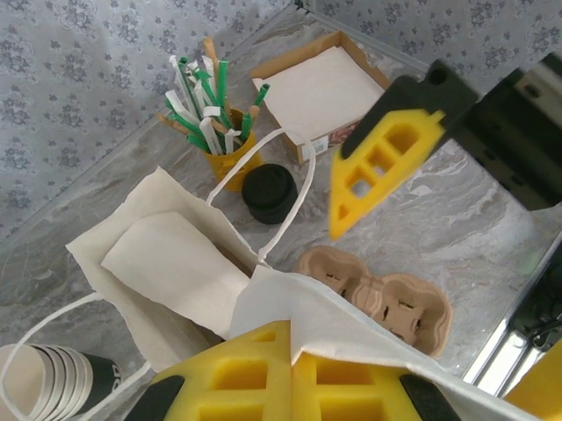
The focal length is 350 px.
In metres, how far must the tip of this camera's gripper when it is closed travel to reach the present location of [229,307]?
0.255

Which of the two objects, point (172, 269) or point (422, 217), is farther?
point (422, 217)

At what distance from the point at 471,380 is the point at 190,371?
0.519m

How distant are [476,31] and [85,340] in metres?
0.878

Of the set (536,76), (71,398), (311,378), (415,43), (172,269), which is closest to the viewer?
(311,378)

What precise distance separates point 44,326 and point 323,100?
0.624 m

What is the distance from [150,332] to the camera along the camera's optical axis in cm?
30.3

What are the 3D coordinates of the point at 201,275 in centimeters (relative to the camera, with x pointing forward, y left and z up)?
(33.0, 8.0, -6.2)

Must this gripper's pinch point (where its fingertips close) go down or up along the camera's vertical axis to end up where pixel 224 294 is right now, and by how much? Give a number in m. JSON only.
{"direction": "down", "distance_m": 0.045}

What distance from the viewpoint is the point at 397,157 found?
130mm

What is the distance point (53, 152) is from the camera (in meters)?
0.629

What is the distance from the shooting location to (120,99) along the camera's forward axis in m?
0.668

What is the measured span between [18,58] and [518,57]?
834 millimetres

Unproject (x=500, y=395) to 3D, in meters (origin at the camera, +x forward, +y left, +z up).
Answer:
(0.451, -0.285, -0.244)

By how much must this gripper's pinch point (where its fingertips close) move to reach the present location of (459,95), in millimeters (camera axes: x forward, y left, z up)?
(27, -60, 76)

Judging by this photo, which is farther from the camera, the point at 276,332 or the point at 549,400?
the point at 549,400

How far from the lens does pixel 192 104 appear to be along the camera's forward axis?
0.482 meters

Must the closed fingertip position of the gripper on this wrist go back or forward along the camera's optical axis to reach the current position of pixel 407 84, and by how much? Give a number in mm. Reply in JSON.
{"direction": "forward", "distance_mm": 33}

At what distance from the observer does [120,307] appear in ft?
0.950

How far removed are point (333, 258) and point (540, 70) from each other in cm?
39.7

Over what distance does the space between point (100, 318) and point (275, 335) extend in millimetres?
577

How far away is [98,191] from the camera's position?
659 millimetres

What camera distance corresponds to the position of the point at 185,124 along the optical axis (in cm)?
47.5

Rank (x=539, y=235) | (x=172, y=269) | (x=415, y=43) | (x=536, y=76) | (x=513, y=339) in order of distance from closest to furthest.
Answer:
(x=536, y=76)
(x=172, y=269)
(x=513, y=339)
(x=539, y=235)
(x=415, y=43)

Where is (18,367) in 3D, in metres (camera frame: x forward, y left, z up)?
(0.390, 0.306, -0.179)

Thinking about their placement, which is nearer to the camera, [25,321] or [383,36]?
[25,321]

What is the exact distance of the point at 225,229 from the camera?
32.6 centimetres
